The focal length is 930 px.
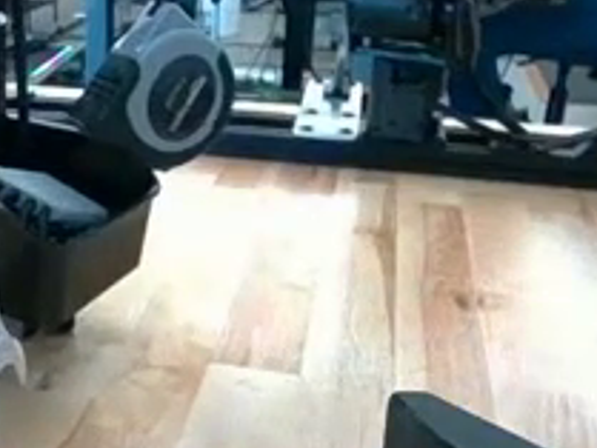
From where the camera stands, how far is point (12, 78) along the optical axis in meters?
0.448

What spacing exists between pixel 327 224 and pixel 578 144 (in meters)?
0.234

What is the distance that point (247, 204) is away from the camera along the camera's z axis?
657 mm

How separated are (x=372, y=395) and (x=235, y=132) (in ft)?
1.182

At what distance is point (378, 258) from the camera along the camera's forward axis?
0.587 metres

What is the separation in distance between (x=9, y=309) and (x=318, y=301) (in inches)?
7.56

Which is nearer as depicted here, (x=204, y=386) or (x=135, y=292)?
(x=204, y=386)

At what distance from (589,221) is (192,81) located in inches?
14.53

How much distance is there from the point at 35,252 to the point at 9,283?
0.84 inches

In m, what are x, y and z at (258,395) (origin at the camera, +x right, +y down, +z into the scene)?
(-0.020, 0.079, 0.427)

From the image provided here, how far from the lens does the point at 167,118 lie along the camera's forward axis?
0.397 m

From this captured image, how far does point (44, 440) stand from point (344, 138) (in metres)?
0.427

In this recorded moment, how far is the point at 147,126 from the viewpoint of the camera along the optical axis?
39.1 centimetres

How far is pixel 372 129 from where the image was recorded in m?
0.755

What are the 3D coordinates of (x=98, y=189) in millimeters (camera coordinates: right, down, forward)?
(-96, -16, 435)

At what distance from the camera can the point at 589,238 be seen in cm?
64.6

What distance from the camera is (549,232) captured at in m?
0.652

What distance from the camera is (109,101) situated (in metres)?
0.379

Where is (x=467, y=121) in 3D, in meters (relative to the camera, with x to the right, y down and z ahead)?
(0.129, -0.081, 0.782)
